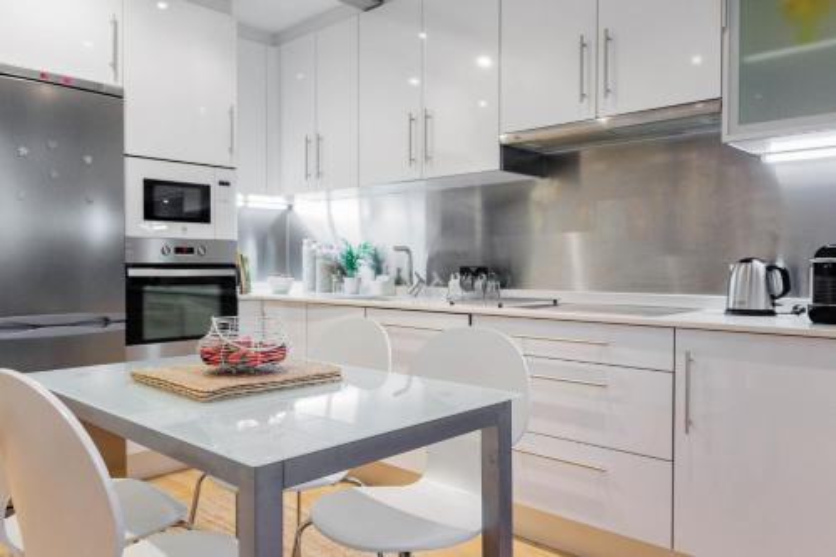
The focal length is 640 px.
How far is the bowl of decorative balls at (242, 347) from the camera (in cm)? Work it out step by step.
Edge pixels: (197, 346), (288, 346)
Real size ≈ 21.4 cm
Size in the image = 288 − 197 = 91 px
Depth = focal length × real size ÷ size in the image = 640 × 21.4 ÷ 91 = 150.5 cm
